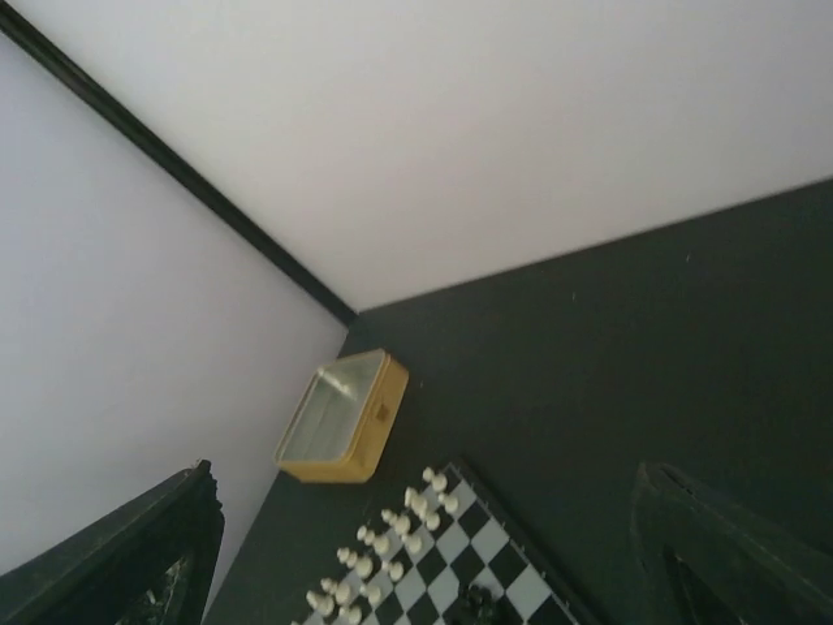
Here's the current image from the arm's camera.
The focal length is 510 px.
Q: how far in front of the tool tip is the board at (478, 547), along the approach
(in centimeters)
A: 27.0 cm along the approach axis.
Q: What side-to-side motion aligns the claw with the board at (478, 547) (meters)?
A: 0.057 m right or so.
